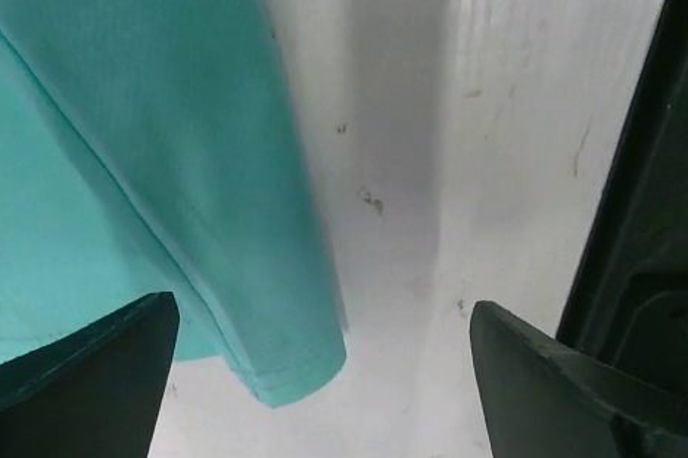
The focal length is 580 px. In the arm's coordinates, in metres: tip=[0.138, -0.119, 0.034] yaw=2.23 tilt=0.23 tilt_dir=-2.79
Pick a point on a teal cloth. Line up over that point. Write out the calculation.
Teal cloth: at (86, 149)
Going straight down, the gripper lands at: (318, 251)
Gap right in the image: about -0.056 m
Gap up in the image: about 0.037 m
Image right, in the arm's axes = (cos(yaw), sin(yaw)) = (cos(2.23), sin(2.23)) = (-0.612, 0.790)
Image up, in the arm's axes = (-sin(yaw), cos(yaw)) = (-0.790, -0.612)
Move = gap right * image right + gap up * image up = -0.056 * (-0.612, 0.790) + 0.037 * (-0.790, -0.612) = (0.005, -0.067) m
New position = tip + move = (0.138, -0.119) + (0.005, -0.067) = (0.143, -0.186) m
Distance to move = sqrt(0.005^2 + (-0.067)^2) = 0.067 m
Lined up to begin with (within 0.02 m)? 0.067 >= 0.02, so no
